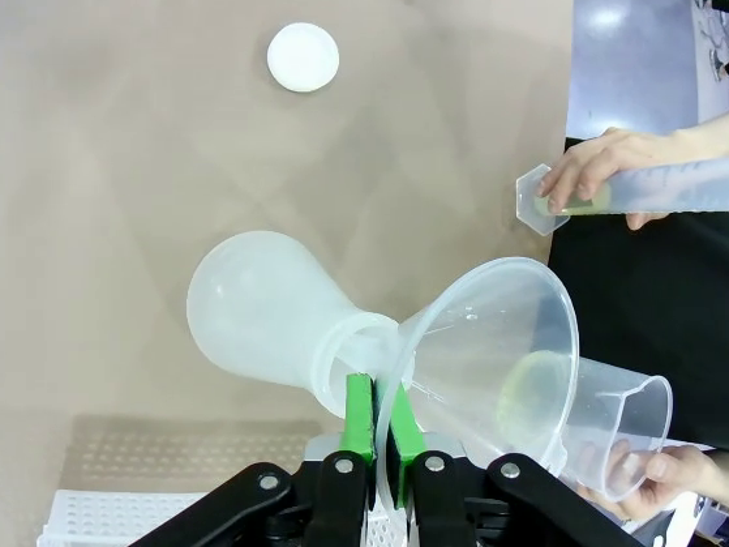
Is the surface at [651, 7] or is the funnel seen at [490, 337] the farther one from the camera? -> The surface at [651, 7]
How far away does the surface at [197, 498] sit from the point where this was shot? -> 324 mm
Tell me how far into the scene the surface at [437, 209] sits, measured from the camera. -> 413 mm
